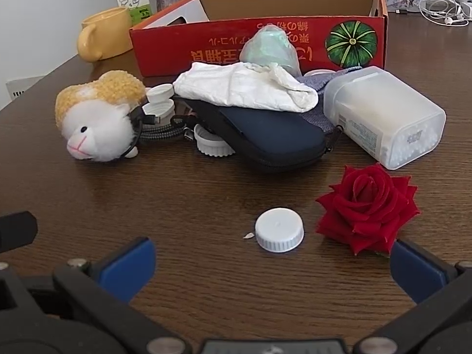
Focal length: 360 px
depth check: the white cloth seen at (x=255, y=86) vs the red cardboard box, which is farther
the red cardboard box
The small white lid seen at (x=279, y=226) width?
29 mm
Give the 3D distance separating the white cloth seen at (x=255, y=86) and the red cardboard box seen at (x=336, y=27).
153 mm
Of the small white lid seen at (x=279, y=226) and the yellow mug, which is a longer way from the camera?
the yellow mug
